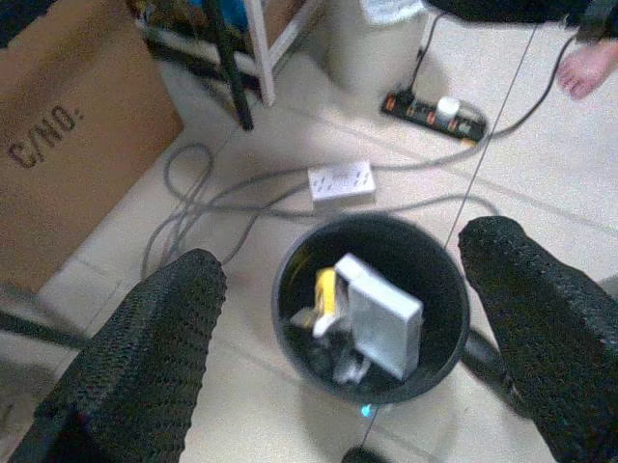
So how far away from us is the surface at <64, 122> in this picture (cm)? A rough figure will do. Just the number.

64

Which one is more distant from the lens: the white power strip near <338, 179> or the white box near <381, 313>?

white power strip

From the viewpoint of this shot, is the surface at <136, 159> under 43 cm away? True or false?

False.

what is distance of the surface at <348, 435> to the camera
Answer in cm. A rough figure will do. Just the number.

64

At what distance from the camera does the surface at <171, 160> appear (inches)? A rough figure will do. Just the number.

35

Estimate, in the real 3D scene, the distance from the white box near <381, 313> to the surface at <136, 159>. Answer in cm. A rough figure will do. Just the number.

61

